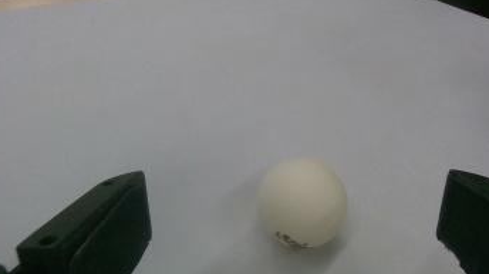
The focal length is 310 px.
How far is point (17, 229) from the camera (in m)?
0.14
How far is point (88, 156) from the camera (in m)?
0.17
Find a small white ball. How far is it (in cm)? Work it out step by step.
Position in the image: (302, 202)
Opposite edges: (258, 203), (346, 203)
Size in the image = 346 - 258 = 88 px
Actual size ≈ 3.7 cm
Distance = focal length × actual size / size in the image = 310 × 3.7 / 88 = 13.0 cm
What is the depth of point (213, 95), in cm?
22.1
